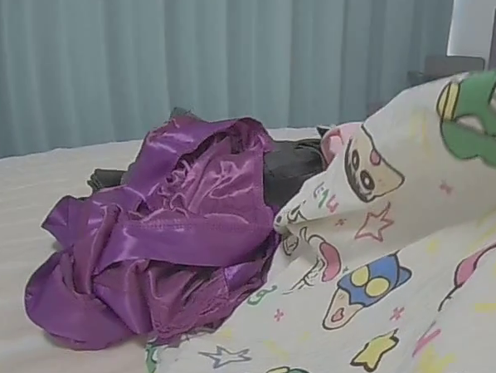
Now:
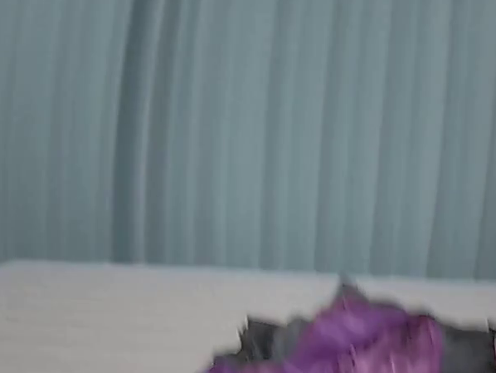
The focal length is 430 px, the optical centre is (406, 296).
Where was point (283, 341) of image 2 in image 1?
[127, 175]
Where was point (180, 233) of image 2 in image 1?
[29, 127]
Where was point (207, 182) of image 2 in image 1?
[49, 63]
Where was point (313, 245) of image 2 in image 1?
[168, 111]
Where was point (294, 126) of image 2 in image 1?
out of view
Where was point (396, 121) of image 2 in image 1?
out of view
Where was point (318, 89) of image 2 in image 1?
out of view
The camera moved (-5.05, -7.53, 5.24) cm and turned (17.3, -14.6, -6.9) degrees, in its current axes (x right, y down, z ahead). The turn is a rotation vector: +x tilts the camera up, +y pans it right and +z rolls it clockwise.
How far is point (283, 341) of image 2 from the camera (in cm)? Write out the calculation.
Match in image 1: (127, 175)
Lens distortion: too large to triangulate
Estimated depth ≈ 47.5 cm
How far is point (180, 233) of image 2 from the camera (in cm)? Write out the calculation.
Match in image 1: (29, 127)
Lens distortion: too large to triangulate
Estimated depth ≈ 129.3 cm
